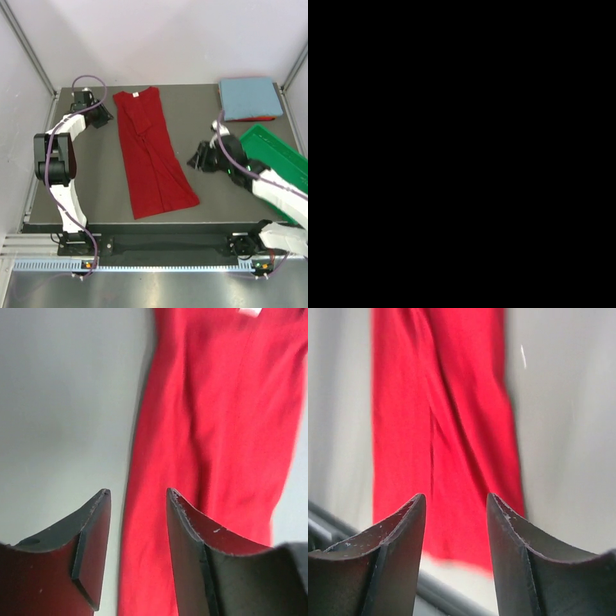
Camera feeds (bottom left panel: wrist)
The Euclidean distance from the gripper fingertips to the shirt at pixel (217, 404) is 13.4 cm.
